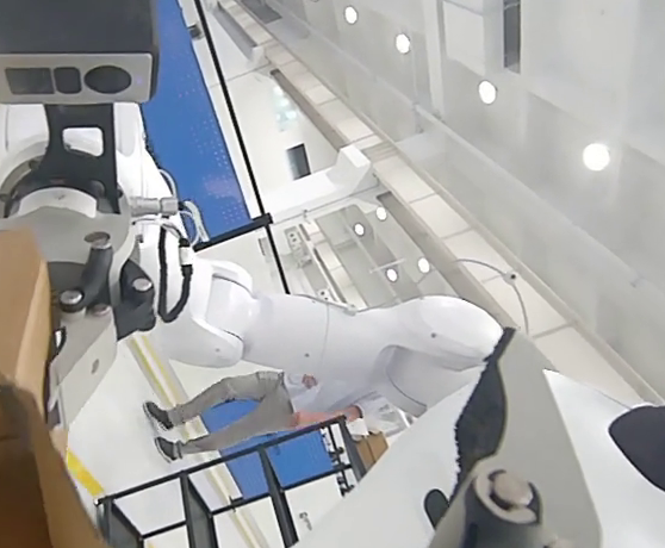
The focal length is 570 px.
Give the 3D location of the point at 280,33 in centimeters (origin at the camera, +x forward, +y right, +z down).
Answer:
(717.3, -63.1, -295.0)

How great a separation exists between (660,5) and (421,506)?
4.221m

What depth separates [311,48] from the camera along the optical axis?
719.0 cm

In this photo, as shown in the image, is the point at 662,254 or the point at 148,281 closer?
the point at 148,281

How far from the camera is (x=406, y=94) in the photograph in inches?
255.26

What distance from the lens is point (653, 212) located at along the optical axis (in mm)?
4466

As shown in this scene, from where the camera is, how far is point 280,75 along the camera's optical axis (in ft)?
22.639

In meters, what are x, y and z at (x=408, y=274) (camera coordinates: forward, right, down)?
(6.373, 0.783, 0.012)

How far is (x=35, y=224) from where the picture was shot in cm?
24.0

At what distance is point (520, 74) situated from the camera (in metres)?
5.066

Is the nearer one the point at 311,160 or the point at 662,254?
the point at 662,254

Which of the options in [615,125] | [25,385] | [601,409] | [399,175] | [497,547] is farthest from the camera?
[399,175]

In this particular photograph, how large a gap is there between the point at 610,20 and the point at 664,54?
0.449 meters

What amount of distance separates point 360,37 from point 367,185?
1.661 m

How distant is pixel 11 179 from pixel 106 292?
0.374ft

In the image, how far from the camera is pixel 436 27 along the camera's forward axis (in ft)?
18.615

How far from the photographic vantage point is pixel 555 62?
473.2cm

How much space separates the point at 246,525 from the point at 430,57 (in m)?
4.587

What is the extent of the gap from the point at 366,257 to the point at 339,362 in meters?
5.823

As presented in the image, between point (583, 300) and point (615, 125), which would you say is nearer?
point (615, 125)

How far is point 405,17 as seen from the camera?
238.03 inches

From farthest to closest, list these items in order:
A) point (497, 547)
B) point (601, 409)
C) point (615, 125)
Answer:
point (615, 125), point (601, 409), point (497, 547)

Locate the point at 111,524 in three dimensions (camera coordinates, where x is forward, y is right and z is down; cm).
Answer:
(216.0, -88.7, 103.2)
